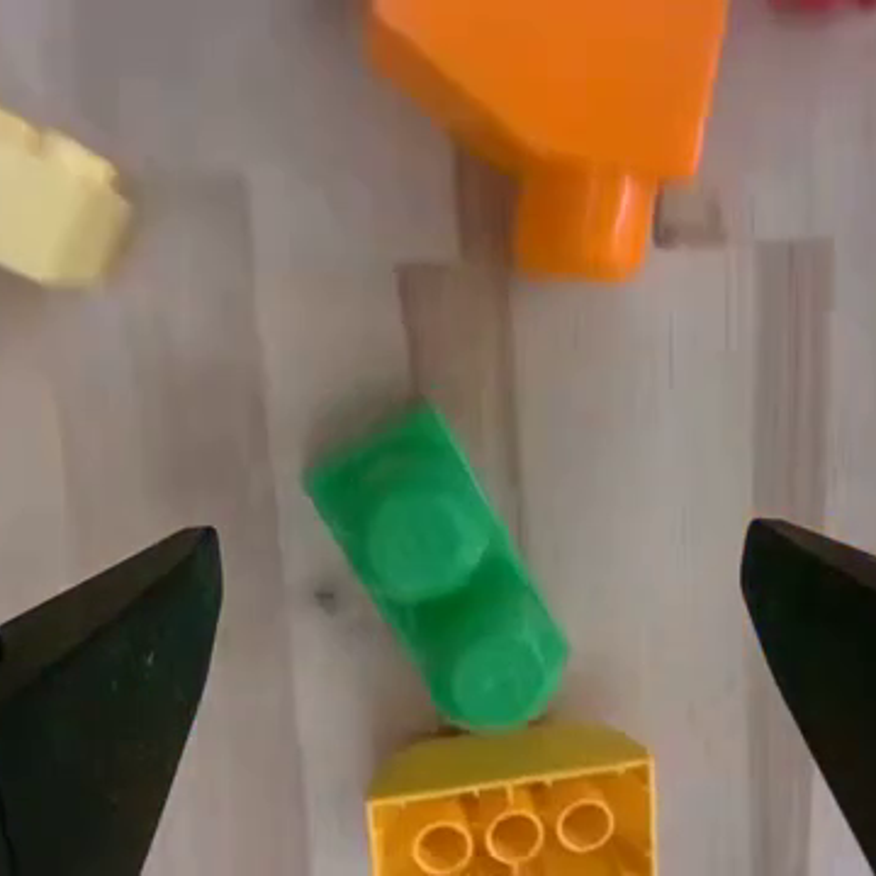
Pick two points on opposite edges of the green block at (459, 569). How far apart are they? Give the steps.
Real size ≈ 3.0 cm
Endpoints: (382, 614), (509, 542)
Size in pixels = √((509 - 382)² + (614 - 542)²) = 146 px
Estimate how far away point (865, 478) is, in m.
0.19
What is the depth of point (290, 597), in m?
0.18
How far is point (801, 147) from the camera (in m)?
0.17
